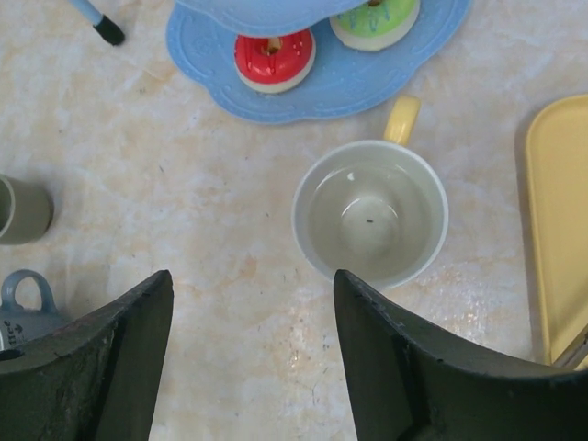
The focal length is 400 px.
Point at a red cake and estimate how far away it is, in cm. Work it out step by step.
Pixel: (273, 58)
Opposite edges: (236, 66), (315, 59)
Apparent size = sqrt((315 - 236)**2 + (66 - 59)**2) = 79 px
Real size ~ 6.4 cm
Depth = focal length * real size / apparent size = 400 * 6.4 / 79 = 32.4 cm
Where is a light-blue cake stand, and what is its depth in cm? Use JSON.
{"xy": [352, 87], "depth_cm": 32.2}
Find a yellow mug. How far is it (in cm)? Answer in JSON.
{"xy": [370, 215], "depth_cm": 31.5}
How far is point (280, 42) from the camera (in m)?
0.327
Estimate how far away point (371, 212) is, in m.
0.315
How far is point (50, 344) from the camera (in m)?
0.081
